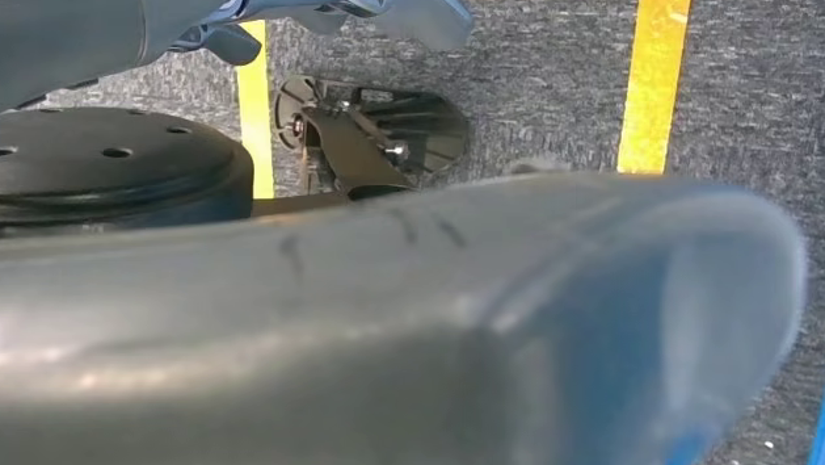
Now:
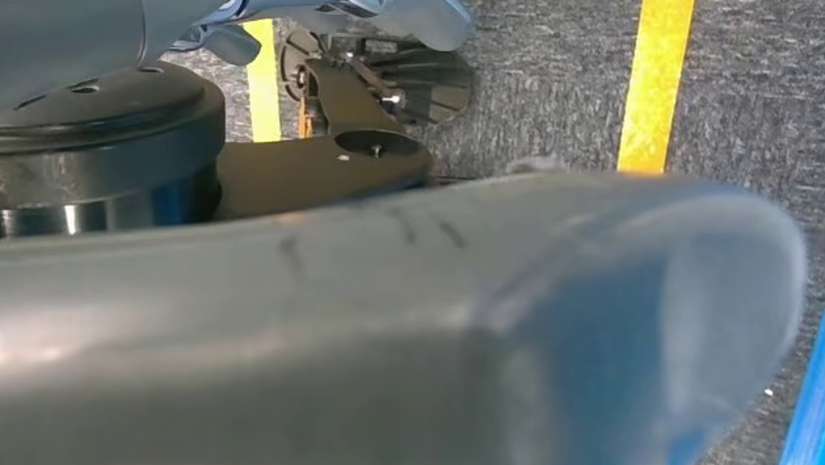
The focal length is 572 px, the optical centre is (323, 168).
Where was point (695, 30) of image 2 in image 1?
[683, 84]
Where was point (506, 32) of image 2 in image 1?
[500, 83]
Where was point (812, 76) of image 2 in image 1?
[796, 129]
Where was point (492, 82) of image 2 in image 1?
[486, 131]
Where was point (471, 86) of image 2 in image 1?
[466, 135]
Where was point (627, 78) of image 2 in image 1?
[619, 129]
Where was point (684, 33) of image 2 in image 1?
[672, 86]
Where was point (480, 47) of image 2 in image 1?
[475, 98]
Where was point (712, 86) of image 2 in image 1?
[701, 137]
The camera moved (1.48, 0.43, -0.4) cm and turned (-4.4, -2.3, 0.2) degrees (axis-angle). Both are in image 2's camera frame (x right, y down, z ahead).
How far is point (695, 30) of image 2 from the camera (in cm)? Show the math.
Match in image 1: (683, 84)
Lens distortion: small
Corrected for the turn = (683, 84) rotated by (4.4, 2.3, -0.2) degrees = (721, 34)
Parallax in x = 721 - 695 = 26 px
Pixels from centre = 721 - 323 = 398 px
Depth = (focal length * move right - pixels from centre * move ahead) / parallax = (572 * 1.48 - 398 * (-0.4)) / 26 = (846.56 - (-159.2)) / 26 = 1005.76 / 26 = 38.7 cm
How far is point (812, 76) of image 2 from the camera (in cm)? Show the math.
Match in image 1: (796, 129)
Lens distortion: small
Corrected for the turn = (796, 129) rotated by (4.4, 2.3, -0.2) degrees = (840, 81)
Parallax in x = 840 - 812 = 28 px
Pixels from centre = 840 - 323 = 517 px
Depth = (focal length * move right - pixels from centre * move ahead) / parallax = (572 * 1.48 - 517 * (-0.4)) / 28 = (846.56 - (-206.8)) / 28 = 1053.36 / 28 = 37.6 cm
